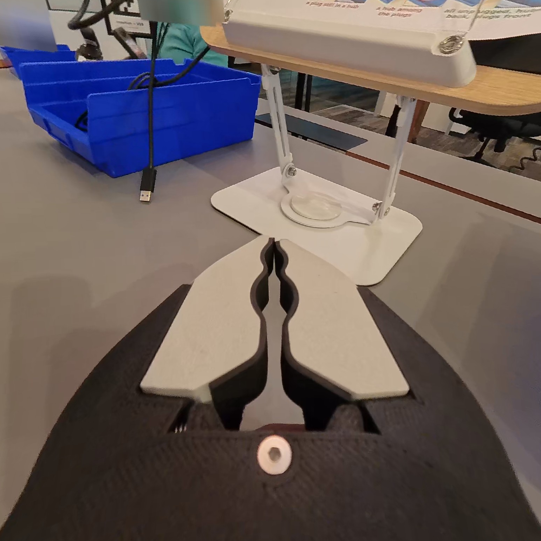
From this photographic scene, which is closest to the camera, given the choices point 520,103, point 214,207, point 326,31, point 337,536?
point 337,536

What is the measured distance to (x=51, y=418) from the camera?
0.166m

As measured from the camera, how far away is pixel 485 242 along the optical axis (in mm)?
323

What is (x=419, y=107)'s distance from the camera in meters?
2.271

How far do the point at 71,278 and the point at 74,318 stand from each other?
4.6cm

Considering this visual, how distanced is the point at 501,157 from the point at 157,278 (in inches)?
148.83

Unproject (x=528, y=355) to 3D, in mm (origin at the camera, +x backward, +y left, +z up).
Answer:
(-215, -197, -64)

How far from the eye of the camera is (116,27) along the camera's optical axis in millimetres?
1490

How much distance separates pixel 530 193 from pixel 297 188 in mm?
371

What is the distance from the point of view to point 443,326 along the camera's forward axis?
0.231m

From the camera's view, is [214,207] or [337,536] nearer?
[337,536]

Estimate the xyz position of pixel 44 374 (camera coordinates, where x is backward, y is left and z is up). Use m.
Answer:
(-0.183, 0.141, -0.064)

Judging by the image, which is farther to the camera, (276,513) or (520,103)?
(520,103)

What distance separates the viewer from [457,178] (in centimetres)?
45.3

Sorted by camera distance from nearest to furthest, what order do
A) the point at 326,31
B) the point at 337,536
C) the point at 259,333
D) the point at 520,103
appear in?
the point at 337,536 → the point at 259,333 → the point at 520,103 → the point at 326,31

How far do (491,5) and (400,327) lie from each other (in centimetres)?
21.1

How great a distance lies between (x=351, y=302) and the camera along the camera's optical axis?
0.294 ft

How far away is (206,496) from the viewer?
47mm

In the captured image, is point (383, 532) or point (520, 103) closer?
point (383, 532)

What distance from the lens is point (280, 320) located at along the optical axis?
22.5 centimetres

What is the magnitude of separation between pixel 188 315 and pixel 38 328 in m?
0.187

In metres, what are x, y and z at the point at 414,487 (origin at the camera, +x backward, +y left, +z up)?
(-0.048, -0.024, -0.035)

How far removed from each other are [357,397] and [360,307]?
0.030 m
